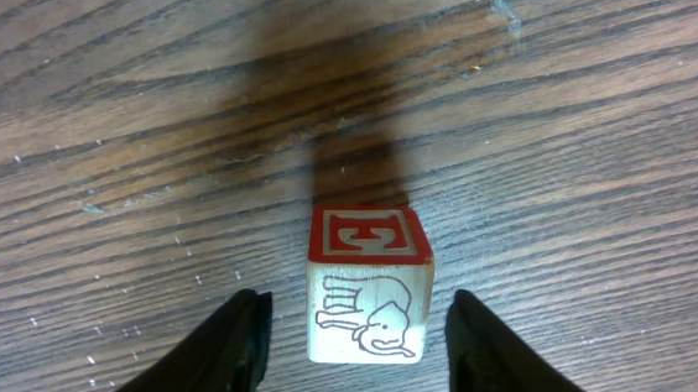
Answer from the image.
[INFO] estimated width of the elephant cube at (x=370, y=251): 1.1 inches
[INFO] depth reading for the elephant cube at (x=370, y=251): 3.7 inches
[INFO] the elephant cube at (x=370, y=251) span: 1.6 inches
